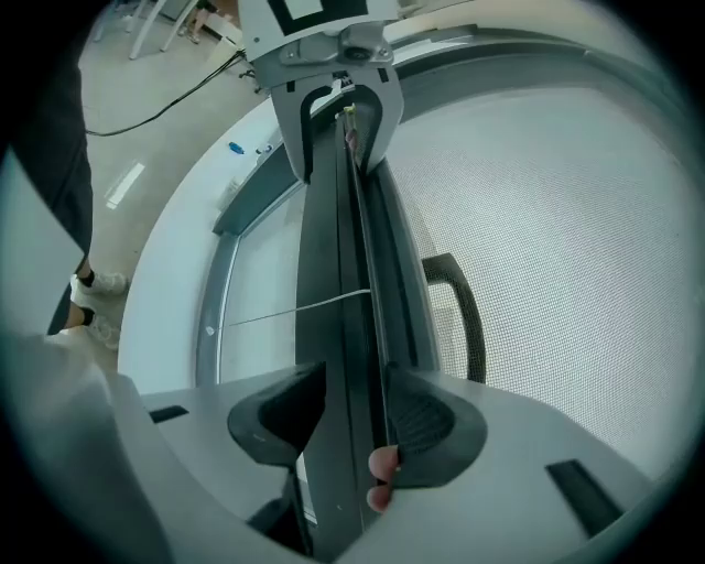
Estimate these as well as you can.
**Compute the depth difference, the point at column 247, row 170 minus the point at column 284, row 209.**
about 25.8 cm

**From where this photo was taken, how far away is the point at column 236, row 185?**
about 55.5 cm

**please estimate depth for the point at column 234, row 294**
about 54.9 cm

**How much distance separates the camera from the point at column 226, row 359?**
about 46.8 cm

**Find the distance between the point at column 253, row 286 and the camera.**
about 48.6 cm

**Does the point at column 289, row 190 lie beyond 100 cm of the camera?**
no

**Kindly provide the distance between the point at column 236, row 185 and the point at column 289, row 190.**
about 29.4 cm

